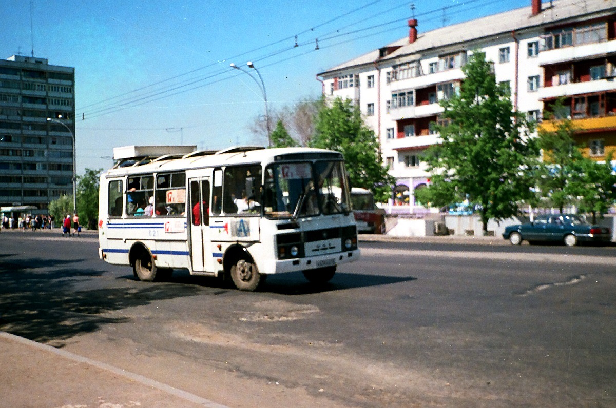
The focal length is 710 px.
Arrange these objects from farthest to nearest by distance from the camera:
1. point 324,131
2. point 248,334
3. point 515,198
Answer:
point 324,131 → point 515,198 → point 248,334

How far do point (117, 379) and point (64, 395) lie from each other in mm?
522

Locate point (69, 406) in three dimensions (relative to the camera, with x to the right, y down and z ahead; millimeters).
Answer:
(-1867, 1582, 5527)

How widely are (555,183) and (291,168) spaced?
2909cm

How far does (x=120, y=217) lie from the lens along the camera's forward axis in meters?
17.2

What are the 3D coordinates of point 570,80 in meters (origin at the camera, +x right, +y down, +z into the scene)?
(19.57, -9.26, 52.84)

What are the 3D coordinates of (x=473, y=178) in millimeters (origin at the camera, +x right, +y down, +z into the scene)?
(9570, -1499, 40906)

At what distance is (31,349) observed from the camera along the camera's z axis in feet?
25.5

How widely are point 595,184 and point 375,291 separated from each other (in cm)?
2784

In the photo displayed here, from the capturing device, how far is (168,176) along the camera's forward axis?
15648 mm

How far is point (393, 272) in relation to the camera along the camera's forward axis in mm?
16891

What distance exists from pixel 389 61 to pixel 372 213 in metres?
24.6

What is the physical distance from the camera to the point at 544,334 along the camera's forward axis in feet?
27.7

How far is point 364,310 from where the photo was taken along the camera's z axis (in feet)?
35.5

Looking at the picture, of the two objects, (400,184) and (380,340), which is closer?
(380,340)

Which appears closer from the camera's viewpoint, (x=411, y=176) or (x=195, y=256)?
(x=195, y=256)

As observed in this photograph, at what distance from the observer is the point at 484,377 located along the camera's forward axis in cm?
650

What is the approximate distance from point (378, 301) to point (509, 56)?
51667mm

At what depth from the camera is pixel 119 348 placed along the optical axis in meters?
8.59

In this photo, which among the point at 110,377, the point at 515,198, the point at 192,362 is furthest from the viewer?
the point at 515,198

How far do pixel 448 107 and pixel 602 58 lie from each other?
54.0 feet

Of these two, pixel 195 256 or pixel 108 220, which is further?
pixel 108 220

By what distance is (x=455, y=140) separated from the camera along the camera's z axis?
4094cm
